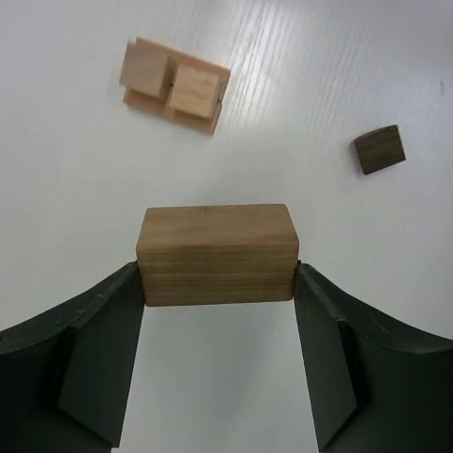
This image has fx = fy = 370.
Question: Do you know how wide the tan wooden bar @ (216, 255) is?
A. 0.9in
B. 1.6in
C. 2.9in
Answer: B

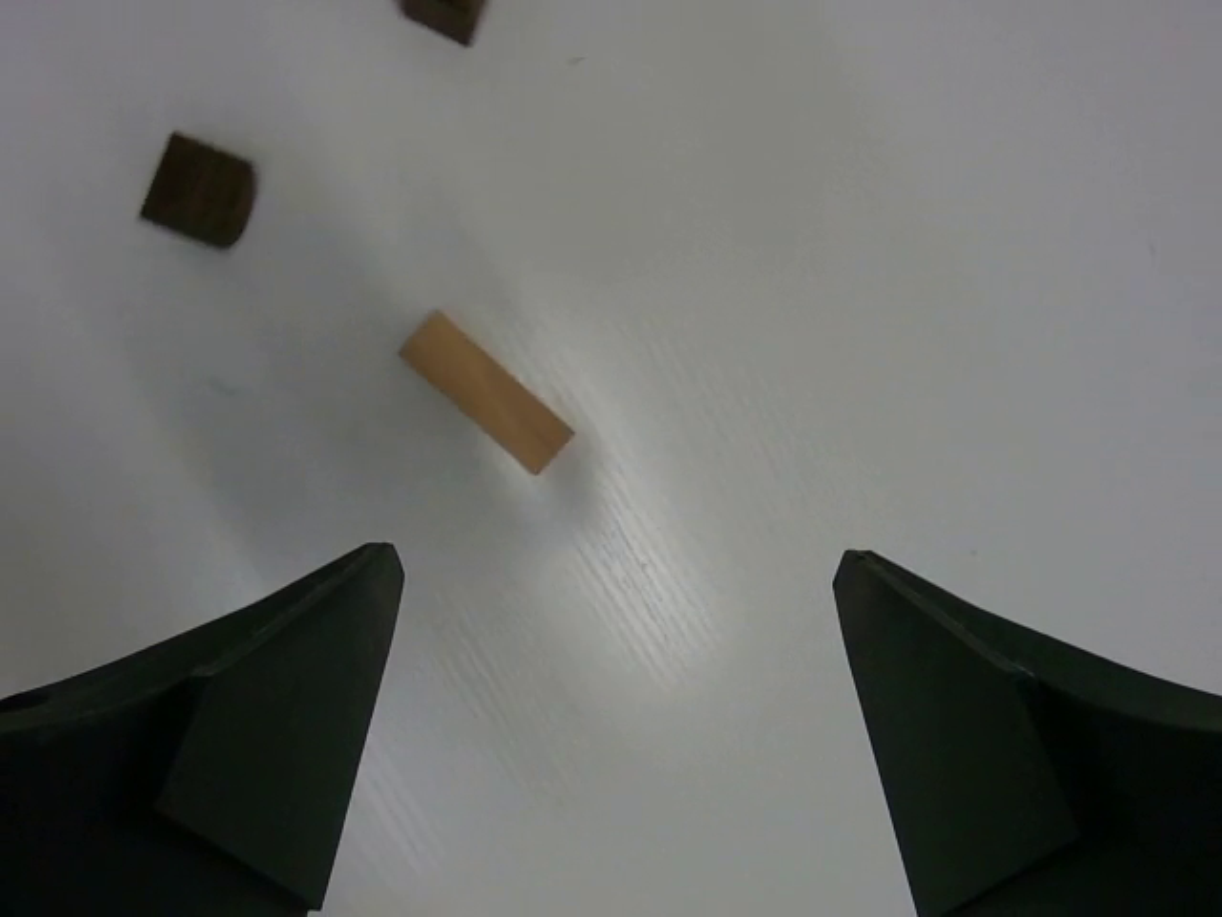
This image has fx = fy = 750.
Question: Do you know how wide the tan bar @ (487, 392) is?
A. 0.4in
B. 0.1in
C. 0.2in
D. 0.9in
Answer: D

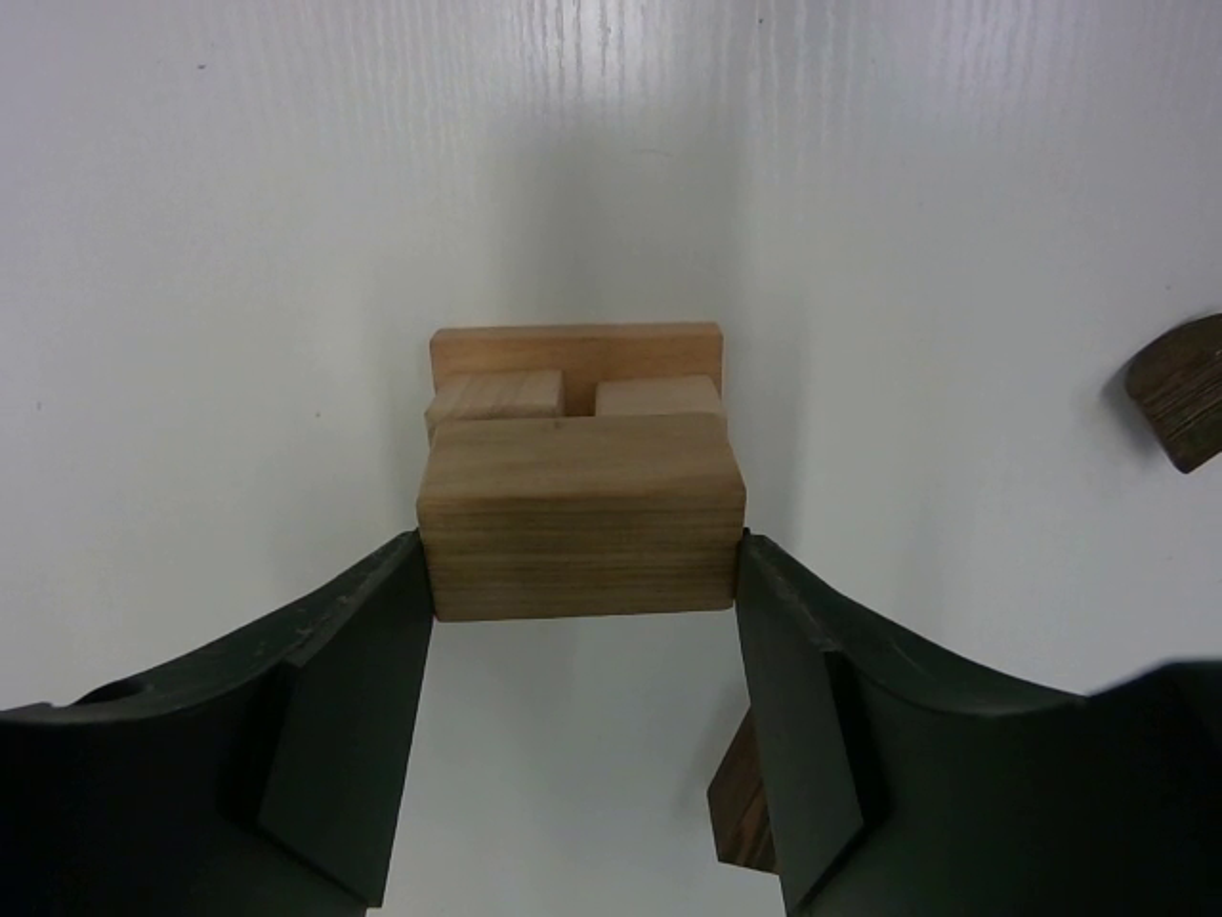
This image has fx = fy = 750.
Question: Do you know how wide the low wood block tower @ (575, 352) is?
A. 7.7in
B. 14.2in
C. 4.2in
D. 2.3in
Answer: D

